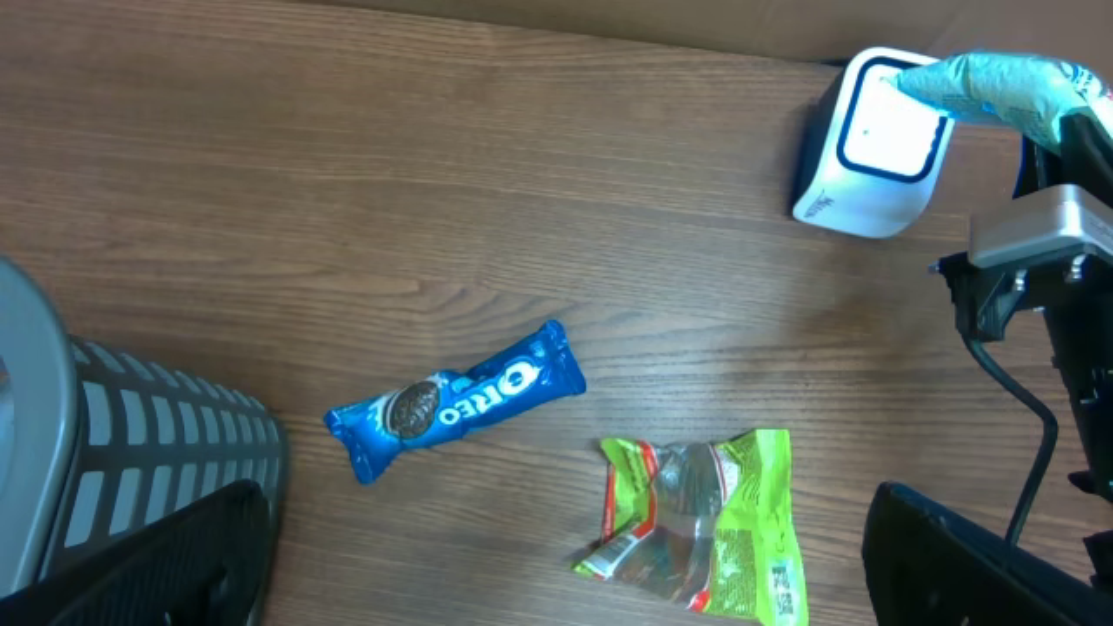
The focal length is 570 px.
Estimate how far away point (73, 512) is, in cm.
21.1
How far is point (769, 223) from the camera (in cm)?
48.5
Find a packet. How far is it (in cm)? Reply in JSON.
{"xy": [701, 546], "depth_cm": 38.7}
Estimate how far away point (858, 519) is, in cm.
44.0
